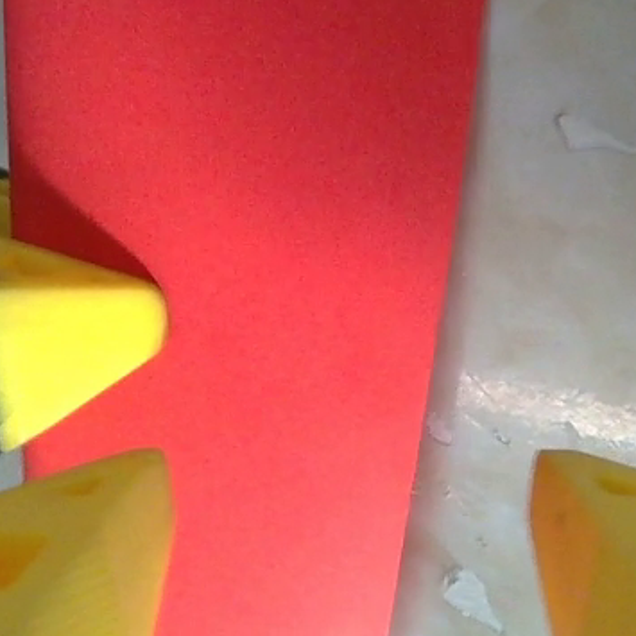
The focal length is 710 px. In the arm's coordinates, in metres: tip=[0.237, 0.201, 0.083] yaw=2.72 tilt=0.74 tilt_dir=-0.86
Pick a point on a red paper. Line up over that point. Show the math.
Red paper: at (242, 77)
Spot straight below the gripper: (563, 344)
Error right in the image ≈ -0.054 m
Error up in the image ≈ 0.055 m
Image right, in the arm's axes = (cos(yaw), sin(yaw)) = (cos(2.72), sin(2.72)) = (-0.912, 0.409)
Image up, in the arm's axes = (-sin(yaw), cos(yaw)) = (-0.409, -0.912)
Move = error right × image right + error up × image up = -0.054 × (-0.912, 0.409) + 0.055 × (-0.409, -0.912) = (0.027, -0.072) m
Goal = tip + move = (0.237, 0.201) + (0.027, -0.072) = (0.264, 0.129) m
Length of the move = √(0.027² + (-0.072)²) = 0.077 m
Lined up before the move (within 0.02 m)? 0.077 ≥ 0.02, so no
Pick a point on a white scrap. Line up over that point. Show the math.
White scrap: at (581, 135)
Spot straight below the gripper: (563, 344)
Error right in the image ≈ 0.001 m
Error up in the image ≈ 0.043 m
Image right, in the arm's axes = (cos(yaw), sin(yaw)) = (cos(2.72), sin(2.72)) = (-0.912, 0.409)
Image up, in the arm's axes = (-sin(yaw), cos(yaw)) = (-0.409, -0.912)
Move = error right × image right + error up × image up = 0.001 × (-0.912, 0.409) + 0.043 × (-0.409, -0.912) = (-0.018, -0.039) m
Goal = tip + move = (0.237, 0.201) + (-0.018, -0.039) = (0.219, 0.162) m
Length of the move = √((-0.018)² + (-0.039)²) = 0.043 m
Lined up before the move (within 0.02 m)? 0.043 ≥ 0.02, so no
